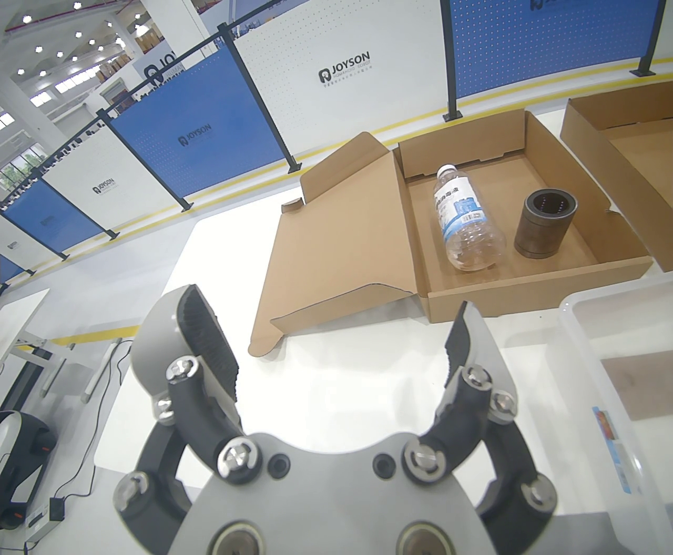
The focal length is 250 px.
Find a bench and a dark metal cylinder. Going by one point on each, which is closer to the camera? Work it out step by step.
Bench: pixel (368, 357), depth ≈ 32.0 cm
Dark metal cylinder: pixel (544, 222), depth ≈ 26.4 cm
Compare the depths: 26.4 < 32.0
Answer: dark metal cylinder
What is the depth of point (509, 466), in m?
0.067
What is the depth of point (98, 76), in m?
2.941
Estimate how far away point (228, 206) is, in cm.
265.4
